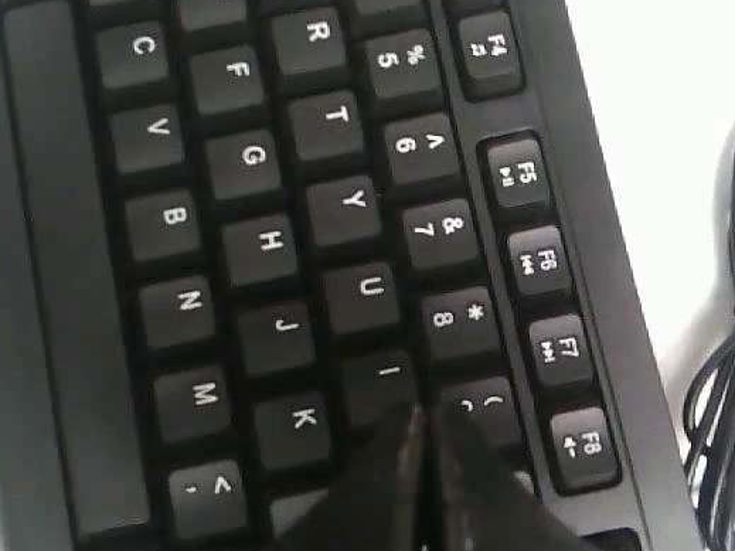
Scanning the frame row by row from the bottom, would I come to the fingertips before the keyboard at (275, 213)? Yes.
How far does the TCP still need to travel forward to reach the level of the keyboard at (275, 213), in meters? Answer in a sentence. The approach depth from the fingertips to the keyboard at (275, 213) is about 0.044 meters.
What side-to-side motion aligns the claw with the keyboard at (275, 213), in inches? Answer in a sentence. The arm's lateral step to align the jaws with the keyboard at (275, 213) is 1.2 inches left.
